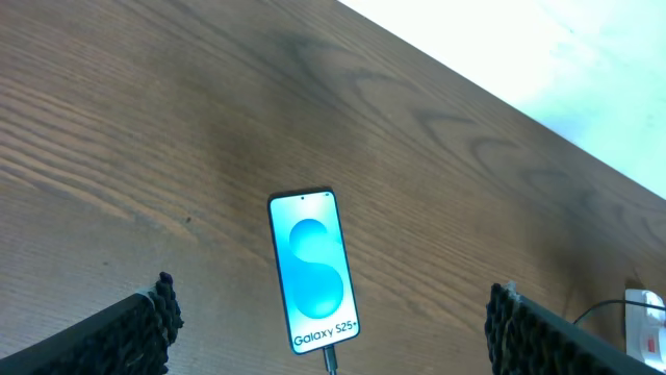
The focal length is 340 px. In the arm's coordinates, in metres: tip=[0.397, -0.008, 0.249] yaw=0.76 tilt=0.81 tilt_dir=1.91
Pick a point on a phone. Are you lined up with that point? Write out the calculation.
Phone: at (306, 228)
Spot straight below the gripper: (227, 288)
Gap right in the image ≈ 0.073 m
Gap up in the image ≈ 0.061 m
Image right, in the arm's axes = (cos(yaw), sin(yaw)) = (cos(0.76), sin(0.76)) = (0.725, 0.689)
Image up, in the arm's axes = (-sin(yaw), cos(yaw)) = (-0.689, 0.725)
Move = gap right * image right + gap up * image up = 0.073 * (0.725, 0.689) + 0.061 * (-0.689, 0.725) = (0.011, 0.095) m
Goal = tip + move = (0.397, -0.008) + (0.011, 0.095) = (0.408, 0.087) m
Length of the move = sqrt(0.011^2 + 0.095^2) = 0.096 m
Lined up (within 0.02 m)? 0.096 >= 0.02, so no
